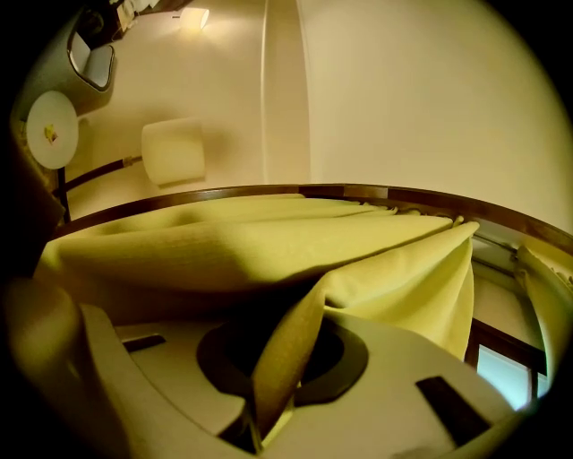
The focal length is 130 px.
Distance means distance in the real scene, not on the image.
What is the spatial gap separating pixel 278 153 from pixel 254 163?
0.304m

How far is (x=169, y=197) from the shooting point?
49.5 cm

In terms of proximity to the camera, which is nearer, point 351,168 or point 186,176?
point 186,176

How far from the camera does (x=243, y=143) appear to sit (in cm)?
109.0

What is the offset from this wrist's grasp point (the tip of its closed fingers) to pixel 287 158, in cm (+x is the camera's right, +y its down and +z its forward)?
(-0.8, -86.1, 129.3)

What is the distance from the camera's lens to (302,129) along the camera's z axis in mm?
1391

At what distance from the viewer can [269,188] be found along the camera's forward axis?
761 mm

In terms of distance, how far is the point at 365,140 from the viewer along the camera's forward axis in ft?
3.134

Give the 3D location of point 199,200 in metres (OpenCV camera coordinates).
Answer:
(-0.431, -0.145, 0.569)

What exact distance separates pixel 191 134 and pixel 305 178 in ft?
4.224

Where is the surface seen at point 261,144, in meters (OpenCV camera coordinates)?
(-0.272, -0.853, 1.196)

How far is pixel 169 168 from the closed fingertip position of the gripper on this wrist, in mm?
992

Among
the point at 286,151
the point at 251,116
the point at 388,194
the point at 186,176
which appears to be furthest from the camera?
the point at 286,151

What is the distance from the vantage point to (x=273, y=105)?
111.7cm

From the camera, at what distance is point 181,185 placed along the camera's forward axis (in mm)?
864

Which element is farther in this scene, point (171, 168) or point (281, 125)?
point (281, 125)

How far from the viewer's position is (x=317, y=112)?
1.300m

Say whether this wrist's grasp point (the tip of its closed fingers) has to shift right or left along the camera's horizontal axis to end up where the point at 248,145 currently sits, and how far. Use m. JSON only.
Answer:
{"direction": "left", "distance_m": 0.378}

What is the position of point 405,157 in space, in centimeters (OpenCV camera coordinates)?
(83.1, -52.5, 71.9)

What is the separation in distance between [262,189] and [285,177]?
80.0 cm

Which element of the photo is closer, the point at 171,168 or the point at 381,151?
the point at 171,168

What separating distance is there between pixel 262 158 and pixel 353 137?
0.896 meters

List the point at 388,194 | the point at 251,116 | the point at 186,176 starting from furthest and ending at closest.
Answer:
the point at 251,116
the point at 186,176
the point at 388,194

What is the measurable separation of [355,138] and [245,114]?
41.34 inches

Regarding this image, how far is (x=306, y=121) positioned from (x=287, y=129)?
1.074 ft

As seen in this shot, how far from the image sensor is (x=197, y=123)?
1.956ft
